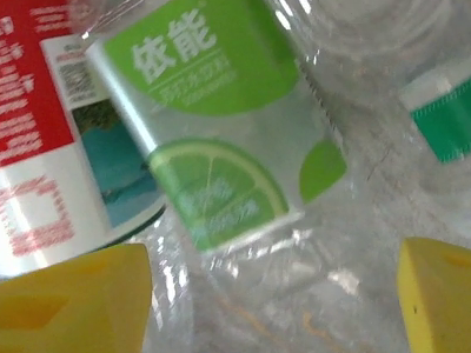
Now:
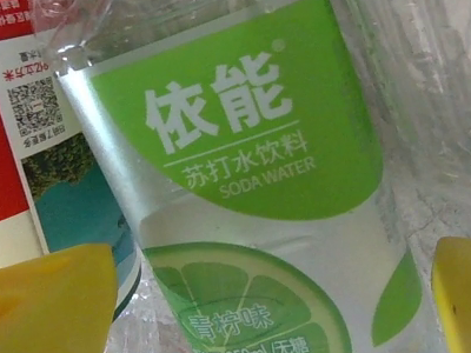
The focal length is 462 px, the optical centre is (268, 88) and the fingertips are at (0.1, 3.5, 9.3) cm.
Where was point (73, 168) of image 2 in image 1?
[103, 121]
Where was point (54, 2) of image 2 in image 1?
[82, 12]
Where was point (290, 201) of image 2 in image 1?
[226, 101]
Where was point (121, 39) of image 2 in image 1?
[116, 19]
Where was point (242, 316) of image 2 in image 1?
[211, 190]
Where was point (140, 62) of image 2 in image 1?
[127, 29]
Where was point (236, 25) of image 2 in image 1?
out of view
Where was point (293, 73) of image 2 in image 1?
[214, 18]
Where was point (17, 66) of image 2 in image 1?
[63, 53]
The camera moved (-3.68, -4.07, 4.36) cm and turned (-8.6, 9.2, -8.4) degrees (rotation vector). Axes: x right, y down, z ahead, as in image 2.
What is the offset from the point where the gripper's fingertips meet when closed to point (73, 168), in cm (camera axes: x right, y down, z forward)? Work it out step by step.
Same point in image 1: (103, 121)
Lens distortion: small
With the camera's turn undone = (103, 121) rotated by (8.6, -9.2, 8.4) degrees = (14, 19)
Shift in y = 19 - 168 = -149 px
Pixels from centre = 19 - 88 = -69 px
Depth = (focal length * move down - pixels from centre * move ahead) / shift = (462 * (-4.07) - (-69) * 4.36) / (-149) = (-1880.34 - (-300.84)) / (-149) = -1579.5 / (-149) = 10.6 cm
Right of the camera = (x - centre x) * depth / focal length = (73 - 268) * 10.6 / 462 = -4.5 cm
Down from the camera = (y - centre y) * depth / focal length = (168 - 88) * 10.6 / 462 = 1.8 cm
From the fingertips = (right, down, depth) - fingertips = (-4.5, 1.8, 10.6) - (0.1, 3.5, 9.3) = (-4.6, -1.7, 1.3) cm
Between the fingers? no
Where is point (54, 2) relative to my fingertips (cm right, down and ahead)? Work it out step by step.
Same point in image 1: (82, 12)
Lens distortion: small
With the camera's turn undone = (82, 12) rotated by (8.6, -9.2, 8.4) degrees = (-1, -107)
Shift in y = -107 - 2 = -109 px
Pixels from centre = -107 - 88 = -195 px
Depth = (focal length * move down - pixels from centre * move ahead) / shift = (462 * (-4.07) - (-195) * 4.36) / (-109) = (-1880.34 - (-850.2)) / (-109) = -1030.14 / (-109) = 9.5 cm
Right of the camera = (x - centre x) * depth / focal length = (54 - 268) * 9.5 / 462 = -4.4 cm
Down from the camera = (y - centre y) * depth / focal length = (2 - 88) * 9.5 / 462 = -1.8 cm
From the fingertips = (right, down, depth) - fingertips = (-4.4, -1.8, 9.5) - (0.1, 3.5, 9.3) = (-4.5, -5.3, 0.2) cm
Between the fingers? no
